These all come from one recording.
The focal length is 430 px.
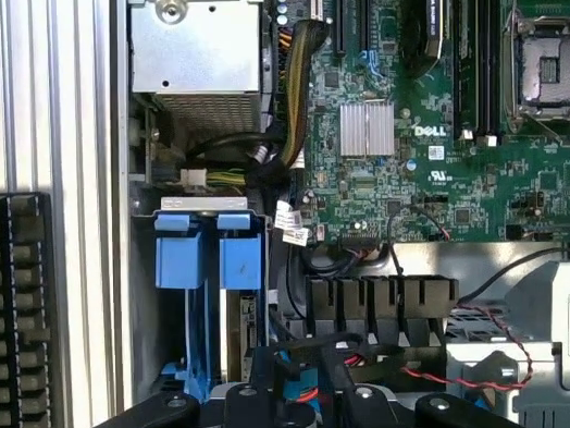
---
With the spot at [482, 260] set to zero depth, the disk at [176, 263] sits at -16.4 cm.
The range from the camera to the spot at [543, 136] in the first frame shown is 37.3 cm.
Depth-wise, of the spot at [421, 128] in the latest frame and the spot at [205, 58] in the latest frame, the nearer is the spot at [205, 58] in the latest frame.
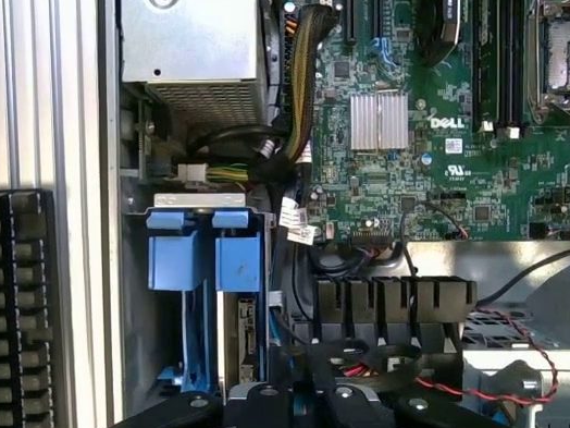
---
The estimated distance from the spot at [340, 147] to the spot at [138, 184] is 18.2 cm.
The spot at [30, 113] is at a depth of 36.5 cm.
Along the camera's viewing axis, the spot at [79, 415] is 36.7 cm out.
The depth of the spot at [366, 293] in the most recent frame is 27.1 cm.
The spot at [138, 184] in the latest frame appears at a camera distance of 21.3 cm.
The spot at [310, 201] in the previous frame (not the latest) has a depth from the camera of 36.1 cm.
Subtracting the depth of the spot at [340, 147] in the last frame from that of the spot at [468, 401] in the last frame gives -8.2 cm.
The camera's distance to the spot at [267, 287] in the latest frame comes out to 21.4 cm.
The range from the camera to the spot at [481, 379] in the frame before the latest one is 25.1 cm.
